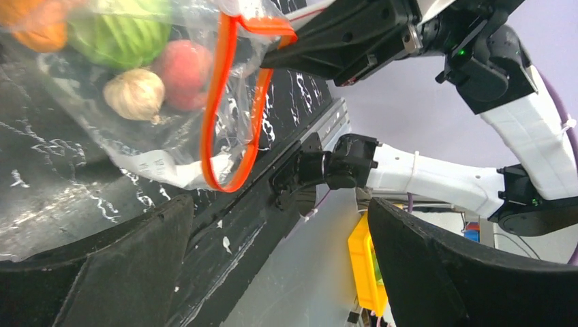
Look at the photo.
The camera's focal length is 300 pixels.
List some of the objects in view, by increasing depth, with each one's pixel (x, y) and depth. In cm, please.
1. green cabbage: [132, 33]; 22.9 cm
2. yellow plastic crate: [372, 296]; 79.1 cm

